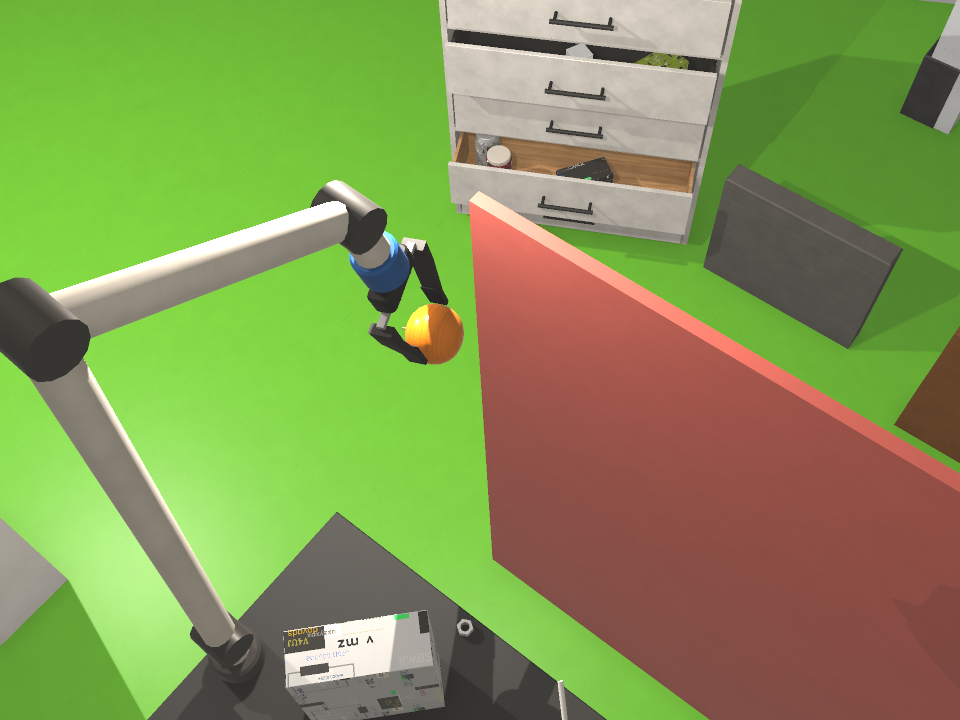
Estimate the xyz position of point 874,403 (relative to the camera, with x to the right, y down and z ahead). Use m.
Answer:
(0.991, 0.109, 2.580)

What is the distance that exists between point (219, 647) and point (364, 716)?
205 mm

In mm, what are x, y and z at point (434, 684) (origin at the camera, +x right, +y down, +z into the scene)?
(-54, 384, 1215)

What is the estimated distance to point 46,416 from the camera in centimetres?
264.1

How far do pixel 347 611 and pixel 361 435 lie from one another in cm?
121.2

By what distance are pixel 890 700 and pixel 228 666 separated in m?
0.977

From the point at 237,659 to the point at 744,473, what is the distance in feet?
2.258

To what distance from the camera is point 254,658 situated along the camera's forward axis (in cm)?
132.2

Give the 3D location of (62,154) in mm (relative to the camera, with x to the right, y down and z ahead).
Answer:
(-1265, -623, 3111)

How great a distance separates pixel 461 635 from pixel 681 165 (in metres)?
1.687

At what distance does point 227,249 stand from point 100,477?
0.735 ft

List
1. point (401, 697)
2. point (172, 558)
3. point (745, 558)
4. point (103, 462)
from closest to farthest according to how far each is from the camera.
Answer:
1. point (103, 462)
2. point (172, 558)
3. point (401, 697)
4. point (745, 558)

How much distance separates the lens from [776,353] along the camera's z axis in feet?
8.744

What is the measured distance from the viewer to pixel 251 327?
9.062ft

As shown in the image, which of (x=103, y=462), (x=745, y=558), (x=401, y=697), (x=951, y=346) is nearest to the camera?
(x=103, y=462)

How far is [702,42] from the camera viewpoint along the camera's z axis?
2242 mm

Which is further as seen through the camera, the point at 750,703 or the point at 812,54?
the point at 812,54

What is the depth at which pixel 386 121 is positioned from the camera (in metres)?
3.137

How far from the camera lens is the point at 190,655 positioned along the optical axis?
7.576 feet

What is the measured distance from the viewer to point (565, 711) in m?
0.989

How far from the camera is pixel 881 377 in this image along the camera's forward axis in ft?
8.589

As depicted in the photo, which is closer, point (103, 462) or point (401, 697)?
point (103, 462)

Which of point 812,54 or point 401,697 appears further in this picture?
point 812,54
